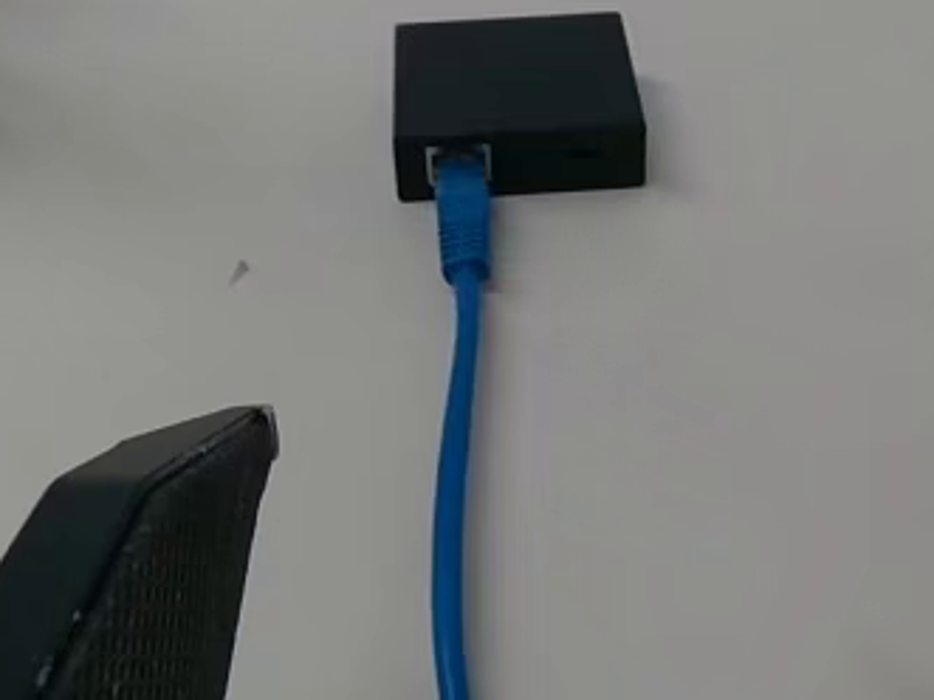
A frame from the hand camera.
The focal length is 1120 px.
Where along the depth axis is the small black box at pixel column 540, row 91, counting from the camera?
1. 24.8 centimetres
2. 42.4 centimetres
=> 1.
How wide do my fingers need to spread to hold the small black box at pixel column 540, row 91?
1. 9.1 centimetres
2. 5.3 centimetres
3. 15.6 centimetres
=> 2.
